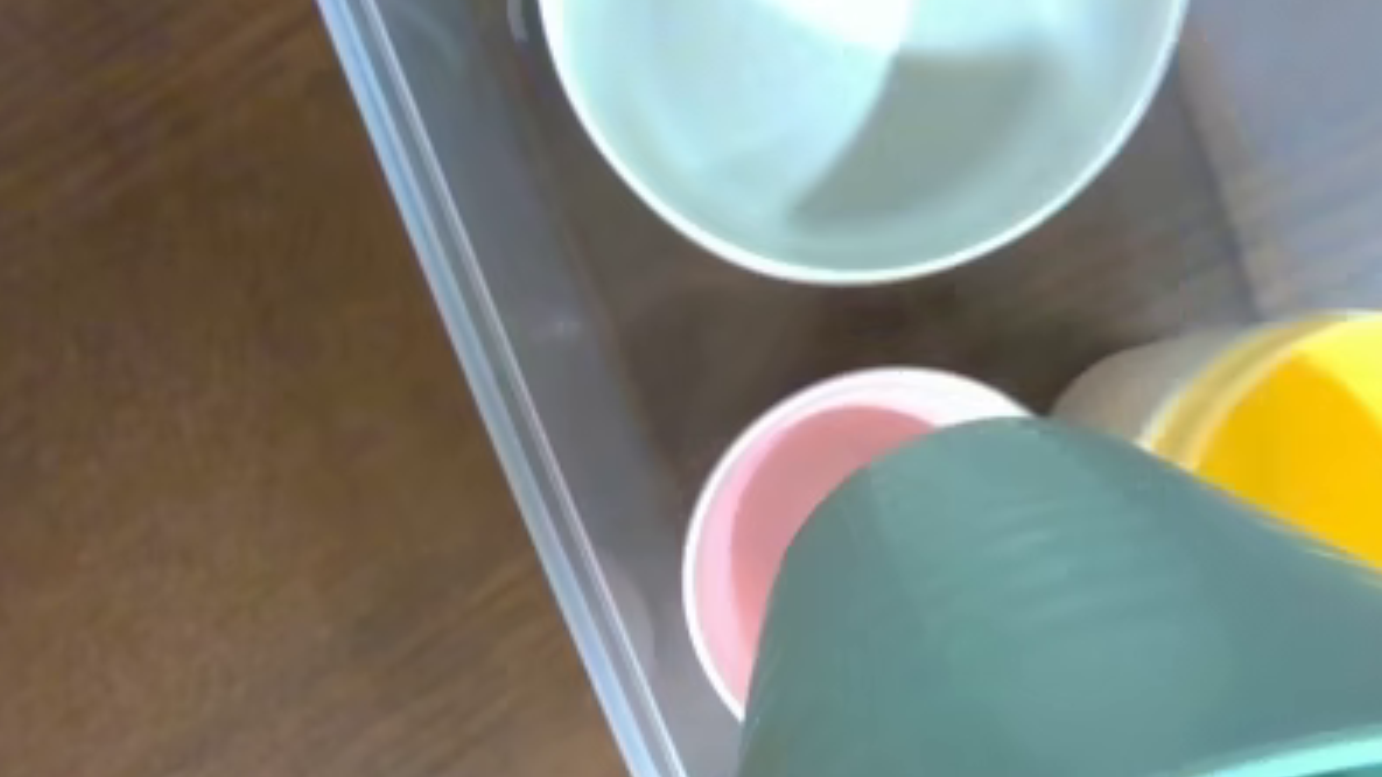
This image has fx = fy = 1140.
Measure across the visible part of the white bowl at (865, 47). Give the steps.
True size ≈ 11.4 cm
Opposite edges: (561, 78), (1159, 78)
Size in pixels = 1159 − 561 = 598 px
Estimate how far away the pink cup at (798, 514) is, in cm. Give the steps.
True size ≈ 6.3 cm
Opposite edges: (690, 630), (932, 373)
Size in pixels = √((932 − 690)² + (630 − 373)²) = 353 px
Depth = focal length × true size ÷ size in pixels = 1140 × 6.3 ÷ 353 = 20.3 cm
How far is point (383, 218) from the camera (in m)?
0.288
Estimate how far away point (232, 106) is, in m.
0.285
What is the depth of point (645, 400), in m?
0.292
